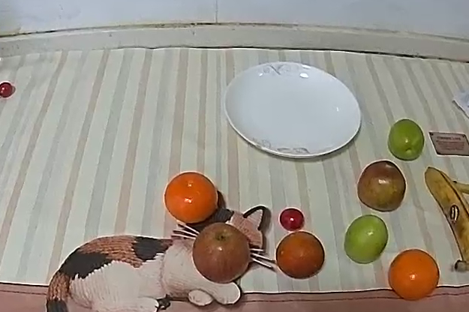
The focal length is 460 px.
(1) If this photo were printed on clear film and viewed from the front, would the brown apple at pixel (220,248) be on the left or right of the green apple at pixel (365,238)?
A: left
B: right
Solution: A
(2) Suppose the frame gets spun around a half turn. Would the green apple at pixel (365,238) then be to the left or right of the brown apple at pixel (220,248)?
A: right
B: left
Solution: B
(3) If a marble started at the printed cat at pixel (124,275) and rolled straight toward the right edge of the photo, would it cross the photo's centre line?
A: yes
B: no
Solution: A
